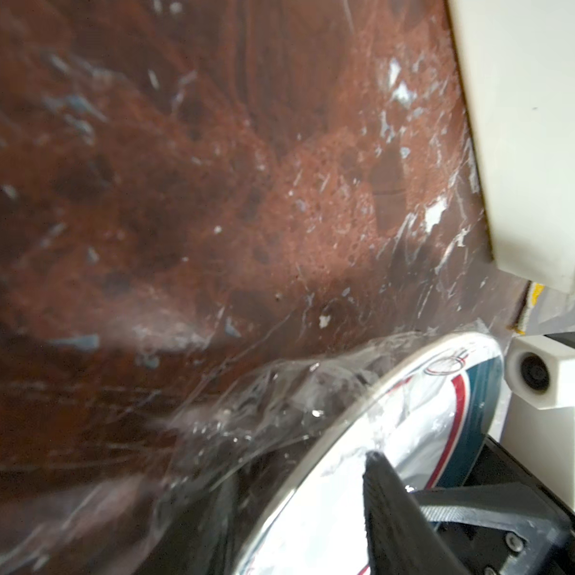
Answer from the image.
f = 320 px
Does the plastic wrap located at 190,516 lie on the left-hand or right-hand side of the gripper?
left
